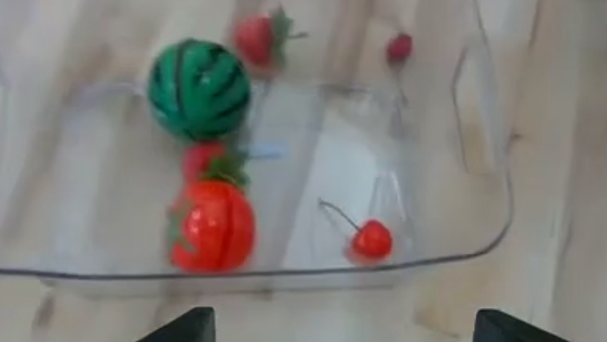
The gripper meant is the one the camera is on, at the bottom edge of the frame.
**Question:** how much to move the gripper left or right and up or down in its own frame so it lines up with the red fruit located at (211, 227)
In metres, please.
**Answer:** It's 0.058 metres left and 0.033 metres down.

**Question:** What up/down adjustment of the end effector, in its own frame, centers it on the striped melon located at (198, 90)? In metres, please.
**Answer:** It's 0.035 metres up.

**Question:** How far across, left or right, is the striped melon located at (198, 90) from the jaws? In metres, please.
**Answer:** 0.068 metres left, more or less.

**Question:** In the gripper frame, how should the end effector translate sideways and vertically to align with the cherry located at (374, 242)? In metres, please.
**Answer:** Move the gripper 0.035 metres right and 0.055 metres down.

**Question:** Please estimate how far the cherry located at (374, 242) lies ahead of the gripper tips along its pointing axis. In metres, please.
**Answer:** Roughly 0.202 metres.

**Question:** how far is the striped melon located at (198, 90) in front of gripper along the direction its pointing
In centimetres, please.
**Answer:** About 20.8 centimetres, forward only.

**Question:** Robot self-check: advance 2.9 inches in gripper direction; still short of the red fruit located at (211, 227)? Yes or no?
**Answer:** yes

